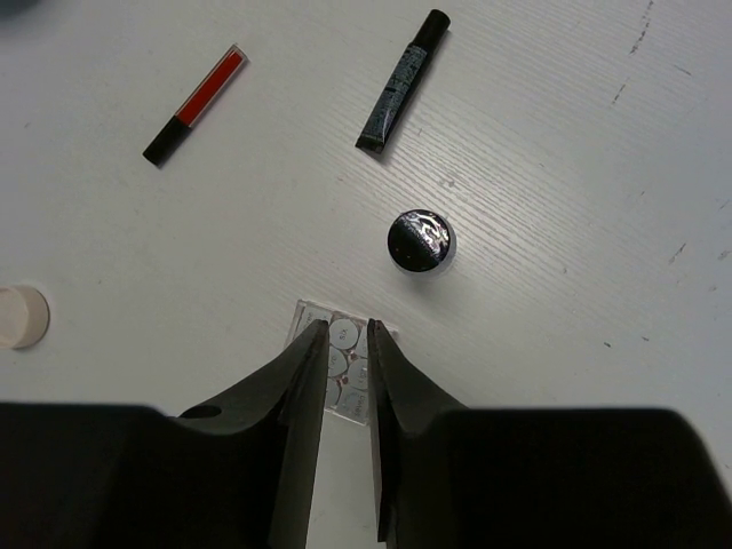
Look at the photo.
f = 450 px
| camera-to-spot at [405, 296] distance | 29.9 cm |
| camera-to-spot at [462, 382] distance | 29.1 cm |
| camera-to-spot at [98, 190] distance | 34.5 cm |
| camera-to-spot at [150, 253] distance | 33.5 cm |
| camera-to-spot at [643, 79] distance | 27.3 cm |
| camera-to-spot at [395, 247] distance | 21.1 cm |
